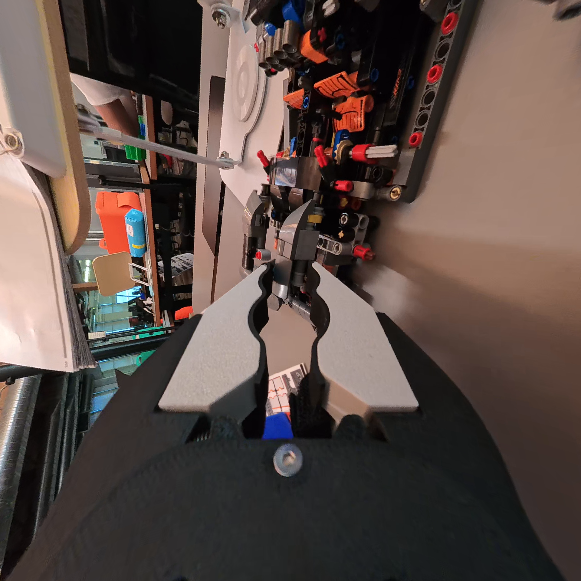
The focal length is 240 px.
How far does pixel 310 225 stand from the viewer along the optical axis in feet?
0.434

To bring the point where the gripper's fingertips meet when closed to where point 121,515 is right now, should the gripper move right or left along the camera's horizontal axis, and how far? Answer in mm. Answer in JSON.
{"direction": "left", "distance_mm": 29}

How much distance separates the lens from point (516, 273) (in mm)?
95

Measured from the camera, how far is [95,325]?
195.04 inches

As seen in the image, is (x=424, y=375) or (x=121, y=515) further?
(x=424, y=375)

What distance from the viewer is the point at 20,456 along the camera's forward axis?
3467 millimetres

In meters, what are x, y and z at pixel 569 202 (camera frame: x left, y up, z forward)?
(-0.093, 0.030, 0.082)

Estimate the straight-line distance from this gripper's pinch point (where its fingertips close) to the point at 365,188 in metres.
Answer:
0.060

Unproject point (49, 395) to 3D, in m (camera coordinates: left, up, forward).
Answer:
(4.632, -2.023, 4.690)

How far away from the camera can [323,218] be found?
0.144m

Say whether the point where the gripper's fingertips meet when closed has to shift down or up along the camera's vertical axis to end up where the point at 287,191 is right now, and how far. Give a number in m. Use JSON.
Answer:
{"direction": "up", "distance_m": 0.048}

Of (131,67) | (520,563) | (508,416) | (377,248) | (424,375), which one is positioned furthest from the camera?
(131,67)

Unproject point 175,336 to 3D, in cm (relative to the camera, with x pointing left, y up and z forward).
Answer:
(3.9, -1.6, 8.4)

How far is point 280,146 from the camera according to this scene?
22.3 cm

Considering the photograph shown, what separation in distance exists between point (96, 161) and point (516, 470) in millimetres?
1472

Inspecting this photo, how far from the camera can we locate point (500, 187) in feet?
0.316

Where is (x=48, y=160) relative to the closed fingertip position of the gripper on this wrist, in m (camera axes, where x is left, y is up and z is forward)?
(0.157, 0.069, 0.006)

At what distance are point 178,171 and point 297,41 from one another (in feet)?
12.559

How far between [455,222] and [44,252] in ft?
0.879

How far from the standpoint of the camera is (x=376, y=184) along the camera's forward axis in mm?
126

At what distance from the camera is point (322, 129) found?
0.136 meters

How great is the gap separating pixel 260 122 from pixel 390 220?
18.6 cm

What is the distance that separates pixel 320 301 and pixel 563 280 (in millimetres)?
84

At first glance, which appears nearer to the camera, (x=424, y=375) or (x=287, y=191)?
(x=424, y=375)

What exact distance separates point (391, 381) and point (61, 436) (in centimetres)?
690.4

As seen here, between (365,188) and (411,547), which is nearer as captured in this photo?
(411,547)

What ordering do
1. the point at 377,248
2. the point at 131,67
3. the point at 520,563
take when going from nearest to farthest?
the point at 520,563
the point at 377,248
the point at 131,67
